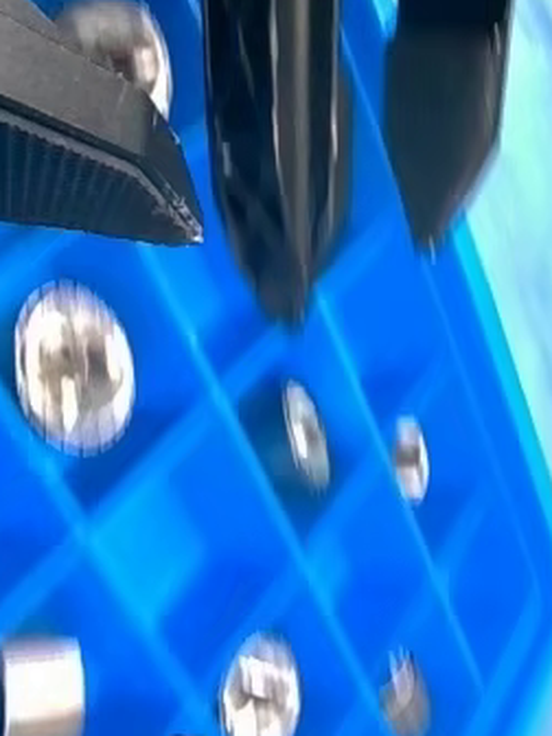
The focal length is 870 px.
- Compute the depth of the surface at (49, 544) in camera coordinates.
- approximately 19 centimetres
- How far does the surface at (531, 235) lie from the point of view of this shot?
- approximately 47 centimetres
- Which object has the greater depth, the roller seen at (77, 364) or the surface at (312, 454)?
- the surface at (312, 454)
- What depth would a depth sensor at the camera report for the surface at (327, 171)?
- approximately 17 centimetres
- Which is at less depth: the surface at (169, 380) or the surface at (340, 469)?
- the surface at (169, 380)
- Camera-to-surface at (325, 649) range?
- approximately 26 centimetres
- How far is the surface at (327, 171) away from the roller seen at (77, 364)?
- approximately 7 centimetres
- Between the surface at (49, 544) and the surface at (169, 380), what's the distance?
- approximately 5 centimetres
